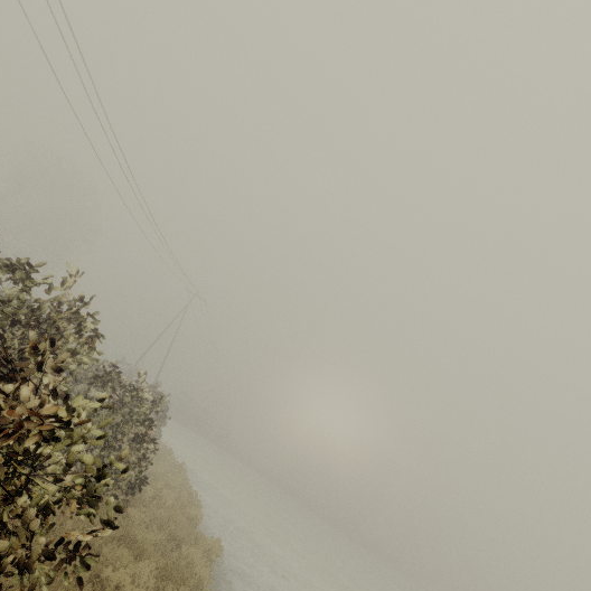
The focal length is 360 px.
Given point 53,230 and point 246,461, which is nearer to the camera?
point 53,230

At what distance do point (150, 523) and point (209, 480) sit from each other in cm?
1594

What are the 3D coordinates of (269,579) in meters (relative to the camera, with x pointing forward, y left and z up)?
(12.99, 0.98, -10.06)

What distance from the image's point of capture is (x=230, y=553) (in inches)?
495

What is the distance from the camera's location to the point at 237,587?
10.3 meters

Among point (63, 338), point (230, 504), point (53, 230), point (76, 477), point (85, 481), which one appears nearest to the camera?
point (76, 477)

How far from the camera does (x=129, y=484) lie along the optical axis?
7.96 metres

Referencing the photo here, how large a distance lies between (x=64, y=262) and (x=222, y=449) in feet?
114

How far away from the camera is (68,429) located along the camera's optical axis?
2810mm

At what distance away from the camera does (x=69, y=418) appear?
272 centimetres

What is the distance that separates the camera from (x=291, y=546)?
21.8 metres

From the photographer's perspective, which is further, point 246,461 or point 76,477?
point 246,461

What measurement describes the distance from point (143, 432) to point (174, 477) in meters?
8.45

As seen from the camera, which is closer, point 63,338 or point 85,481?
point 85,481

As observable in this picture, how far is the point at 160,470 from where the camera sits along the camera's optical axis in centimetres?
1390

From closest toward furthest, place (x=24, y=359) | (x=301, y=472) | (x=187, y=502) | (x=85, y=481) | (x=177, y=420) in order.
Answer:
(x=85, y=481) < (x=24, y=359) < (x=187, y=502) < (x=177, y=420) < (x=301, y=472)
